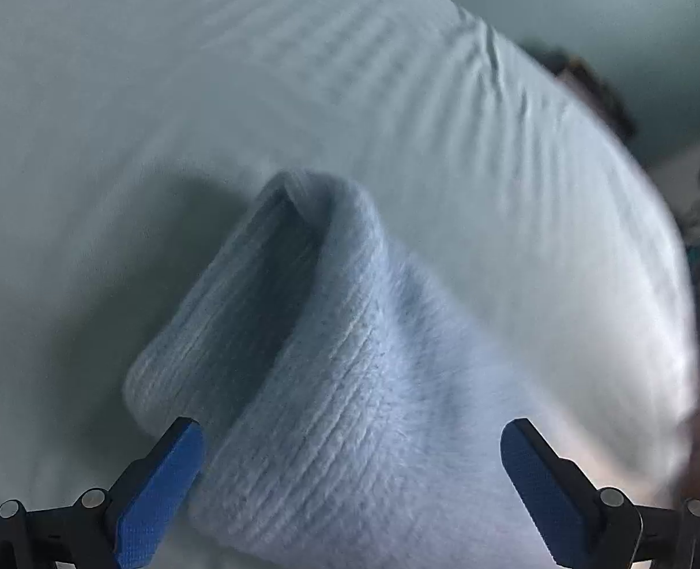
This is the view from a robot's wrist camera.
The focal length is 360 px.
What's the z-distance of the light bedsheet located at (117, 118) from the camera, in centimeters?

about 21 centimeters

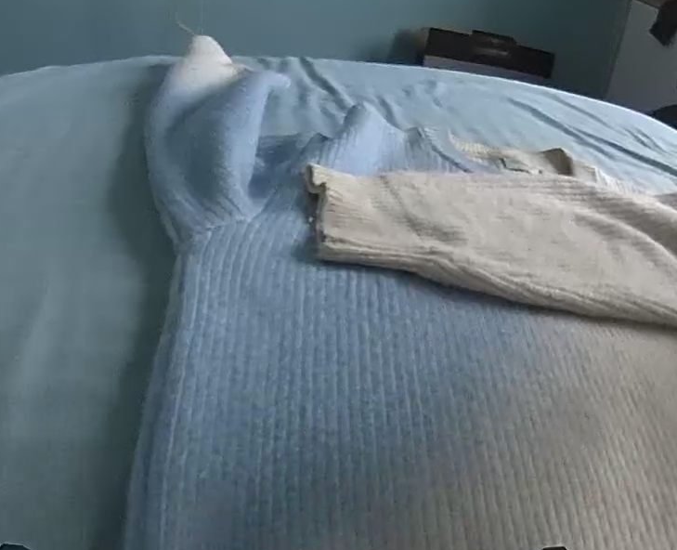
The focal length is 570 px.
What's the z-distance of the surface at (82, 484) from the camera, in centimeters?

about 23 centimeters

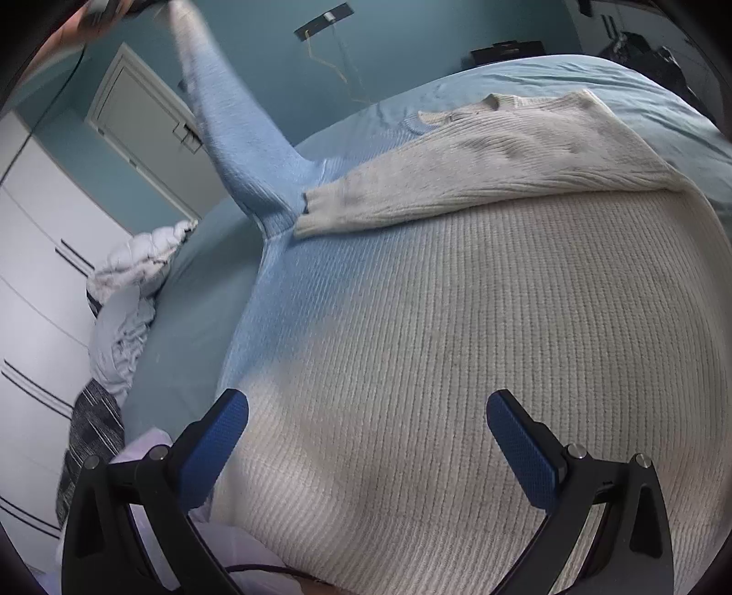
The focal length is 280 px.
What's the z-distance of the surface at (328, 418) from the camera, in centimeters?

about 21 centimeters

